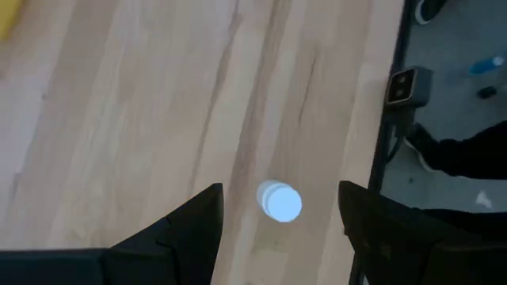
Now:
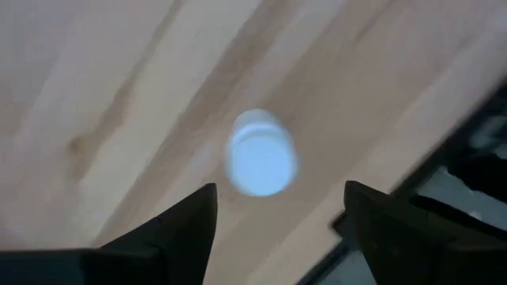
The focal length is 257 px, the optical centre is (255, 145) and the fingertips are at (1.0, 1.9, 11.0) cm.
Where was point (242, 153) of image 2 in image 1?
[271, 202]
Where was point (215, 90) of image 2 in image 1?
[238, 181]
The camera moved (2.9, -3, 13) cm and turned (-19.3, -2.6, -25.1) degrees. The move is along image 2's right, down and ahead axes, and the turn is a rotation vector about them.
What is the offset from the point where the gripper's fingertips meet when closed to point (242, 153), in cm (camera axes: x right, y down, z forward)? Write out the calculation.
In image 1: (271, 202)
Lens distortion: small
With the camera's turn undone = (271, 202) rotated by (19.3, 2.6, 25.1) degrees = (275, 121)
Disparity in x = 275 − 242 = 33 px
Pixels from centre = 275 − 255 = 20 px
Depth = (focal length × move right − pixels from centre × move ahead) / disparity = (257 × 2.9 − 20 × 13) / 33 = (745.3 − 260) / 33 = 485.3 / 33 = 14.7 cm
Right of the camera = (x − centre x) × depth / focal length = (242 − 255) × 14.7 / 257 = -0.7 cm
Down from the camera = (y − centre y) × depth / focal length = (153 − 145) × 14.7 / 257 = 0.5 cm
From the fingertips = (right, down, depth) − fingertips = (-0.7, 0.5, 14.7) − (1.0, 1.9, 11.0) = (-1.7, -1.4, 3.7) cm
If I closed now, would that point be between the fingertips? no
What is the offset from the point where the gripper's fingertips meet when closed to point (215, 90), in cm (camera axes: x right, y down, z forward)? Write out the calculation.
In image 1: (238, 181)
Lens distortion: small
With the camera's turn undone = (238, 181) rotated by (19.3, 2.6, 25.1) degrees = (254, 88)
Disparity in x = 254 − 215 = 39 px
Pixels from centre = 254 − 255 = -1 px
Depth = (focal length × move right − pixels from centre × move ahead) / disparity = (257 × 2.9 − (-1) × 13) / 39 = (745.3 − (-13)) / 39 = 758.3 / 39 = 19.4 cm
Right of the camera = (x − centre x) × depth / focal length = (215 − 255) × 19.4 / 257 = -3.0 cm
Down from the camera = (y − centre y) × depth / focal length = (90 − 145) × 19.4 / 257 = -4.2 cm
From the fingertips = (right, down, depth) − fingertips = (-3.0, -4.2, 19.4) − (1.0, 1.9, 11.0) = (-4.0, -6.1, 8.4) cm
If I closed now, would that point be between the fingertips? no
